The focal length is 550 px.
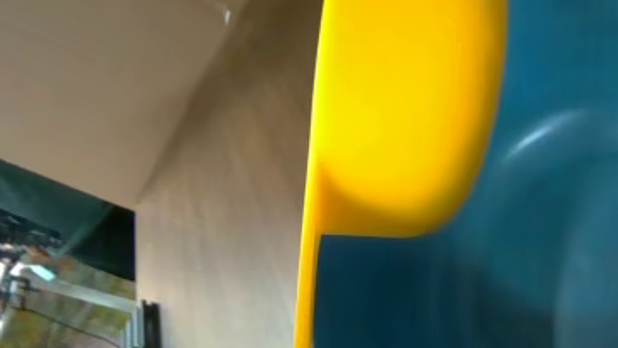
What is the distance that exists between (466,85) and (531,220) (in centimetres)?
15.9

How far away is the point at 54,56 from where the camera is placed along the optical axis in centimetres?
89.9

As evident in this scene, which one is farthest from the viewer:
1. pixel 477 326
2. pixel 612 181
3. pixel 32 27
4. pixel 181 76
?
pixel 181 76

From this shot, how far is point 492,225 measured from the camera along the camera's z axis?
245 millimetres

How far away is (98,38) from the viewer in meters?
0.901

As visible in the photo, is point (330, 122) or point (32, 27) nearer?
point (330, 122)

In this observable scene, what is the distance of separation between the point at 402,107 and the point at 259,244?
0.447m

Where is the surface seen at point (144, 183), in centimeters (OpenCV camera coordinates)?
(-30.7, 1.8, 102.7)

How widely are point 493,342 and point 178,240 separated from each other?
57.1 cm

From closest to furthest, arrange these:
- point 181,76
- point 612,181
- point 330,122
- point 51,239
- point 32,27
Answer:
point 330,122, point 612,181, point 51,239, point 32,27, point 181,76

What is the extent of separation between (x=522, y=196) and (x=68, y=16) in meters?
0.834

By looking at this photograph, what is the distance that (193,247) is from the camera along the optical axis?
67.5 centimetres

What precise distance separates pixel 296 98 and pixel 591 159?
0.401m

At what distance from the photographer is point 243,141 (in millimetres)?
676

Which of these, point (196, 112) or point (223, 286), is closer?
point (223, 286)

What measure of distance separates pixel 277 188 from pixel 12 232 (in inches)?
10.53

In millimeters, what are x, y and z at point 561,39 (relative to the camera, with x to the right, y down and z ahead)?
(90, -48, 196)

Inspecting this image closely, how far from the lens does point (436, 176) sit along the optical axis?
9.3 centimetres

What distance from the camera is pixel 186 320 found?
60.7 cm

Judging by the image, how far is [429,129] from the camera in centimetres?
9.2

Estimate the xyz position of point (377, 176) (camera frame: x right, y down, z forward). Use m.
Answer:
(0.012, 0.000, 0.092)

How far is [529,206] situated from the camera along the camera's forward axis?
0.234m
